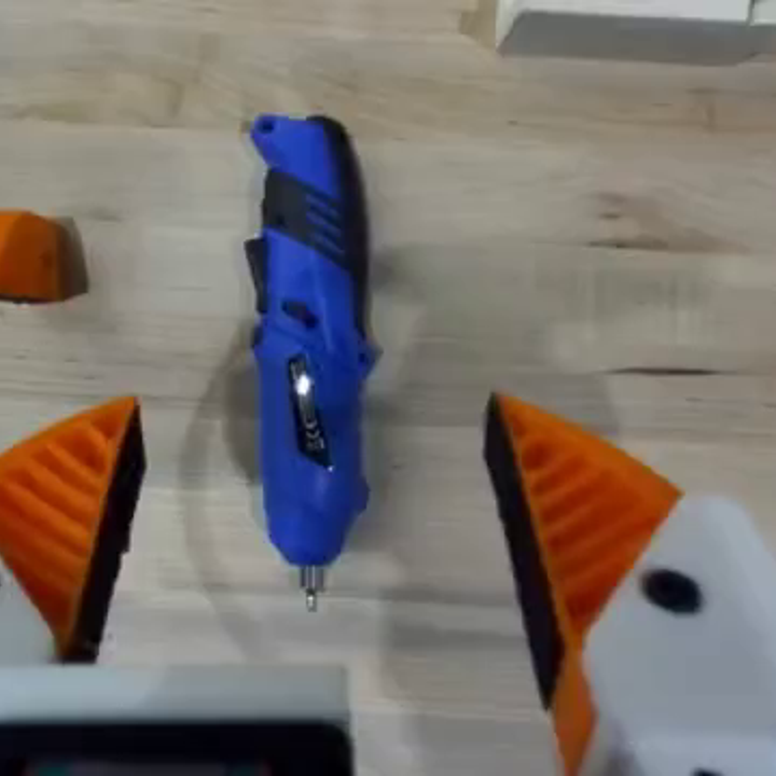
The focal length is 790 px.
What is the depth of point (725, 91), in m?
0.375
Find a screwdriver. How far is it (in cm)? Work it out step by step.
Position in the image: (307, 343)
Edge pixels: (300, 117), (327, 564)
Apparent size = √((327 - 300)² + (564 - 117)²) = 448 px
Real size ≈ 19.9 cm
Depth = focal length · real size / apparent size = 790 · 19.9 / 448 = 35.1 cm
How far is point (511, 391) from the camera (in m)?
0.385
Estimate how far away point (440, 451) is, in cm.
38.8
